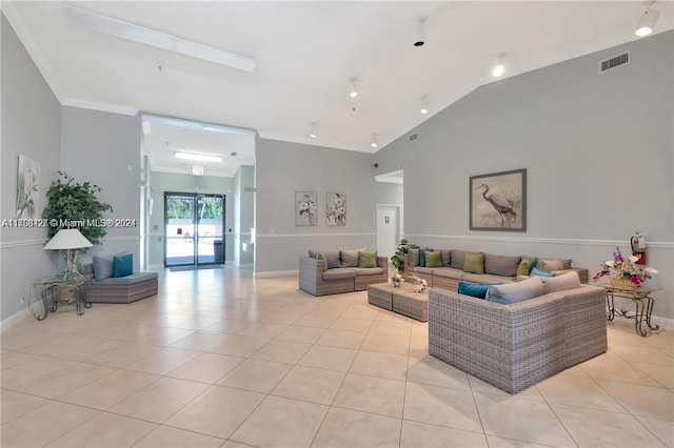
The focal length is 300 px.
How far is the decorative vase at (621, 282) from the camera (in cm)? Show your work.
Opposite edges: (609, 282), (637, 286)
True span ~ 36.3 cm
Apparent span = sqrt((637 - 609)**2 + (286 - 282)**2) = 28 px
Distance = focal length * true span / apparent span = 300 * 36.3 / 28 = 388.9 cm
